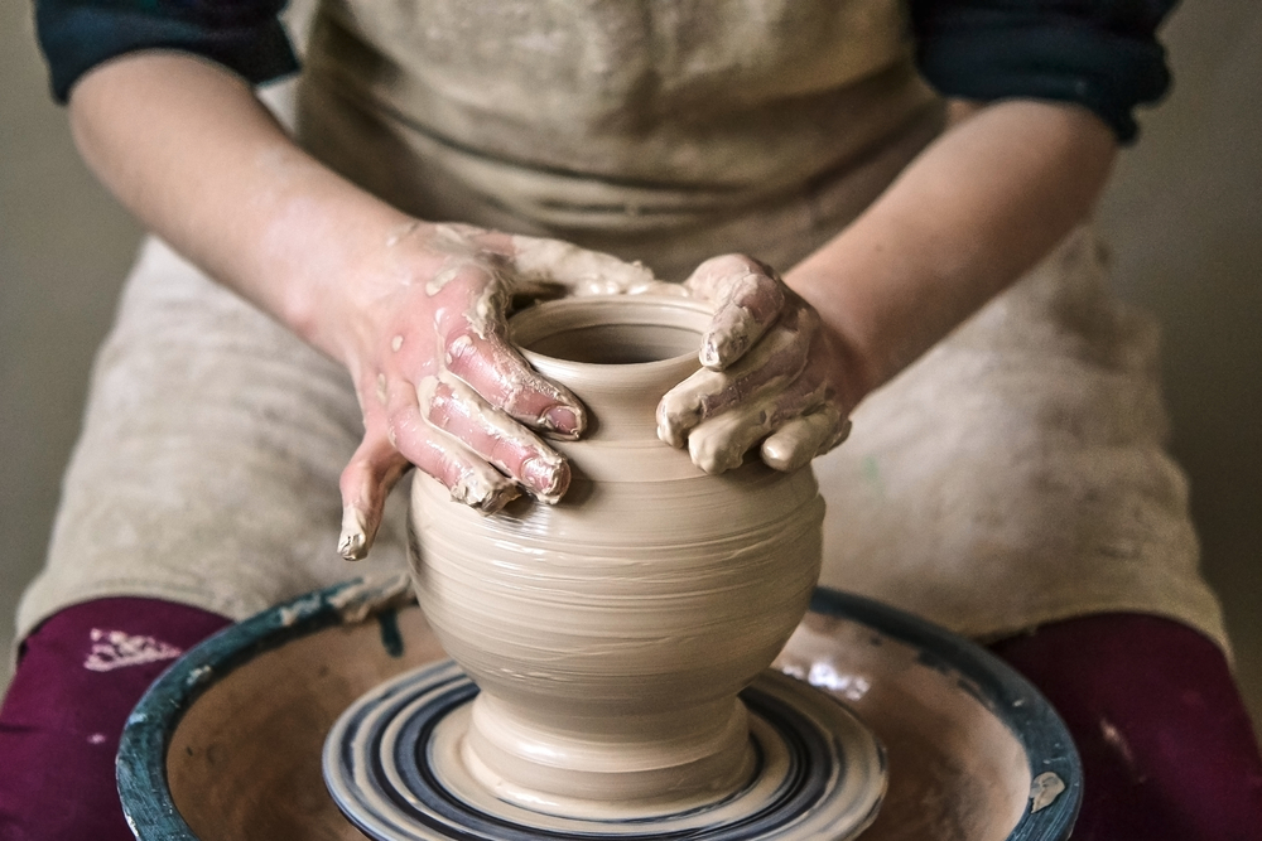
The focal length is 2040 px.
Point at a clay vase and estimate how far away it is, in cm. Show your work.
Pixel: (619, 588)
Edge pixels: (600, 815), (641, 300)
Size in pixels = √((641 - 600)² + (815 - 300)²) = 517 px
True size ≈ 22.0 cm
Distance from the camera = focal length · true size / size in pixels = 2040 · 22.0 / 517 = 86.8 cm
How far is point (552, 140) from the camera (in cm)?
118.2
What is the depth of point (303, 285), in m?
1.05
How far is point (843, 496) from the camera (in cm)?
120.5
